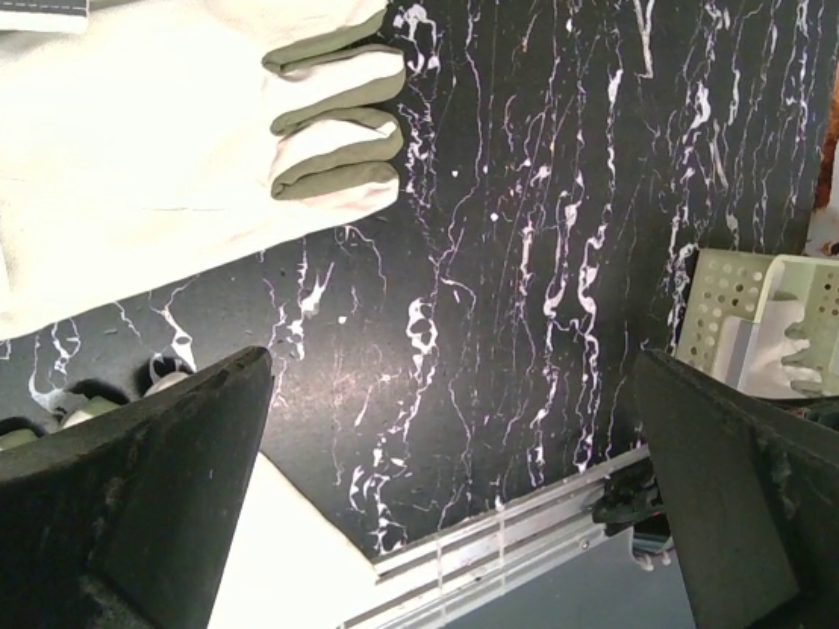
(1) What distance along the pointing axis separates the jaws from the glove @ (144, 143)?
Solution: About 16 centimeters.
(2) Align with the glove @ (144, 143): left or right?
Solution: Left.
